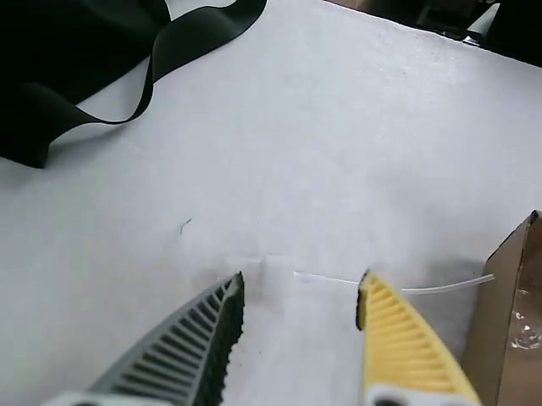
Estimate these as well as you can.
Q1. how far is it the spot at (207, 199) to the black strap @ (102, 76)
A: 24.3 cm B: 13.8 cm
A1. B

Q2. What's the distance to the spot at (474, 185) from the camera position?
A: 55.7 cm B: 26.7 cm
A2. B

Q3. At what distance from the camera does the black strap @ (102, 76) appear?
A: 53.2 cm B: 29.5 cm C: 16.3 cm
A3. B

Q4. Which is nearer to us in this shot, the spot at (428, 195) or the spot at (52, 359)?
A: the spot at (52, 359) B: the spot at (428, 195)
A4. A

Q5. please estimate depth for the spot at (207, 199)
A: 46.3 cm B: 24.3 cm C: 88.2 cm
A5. B

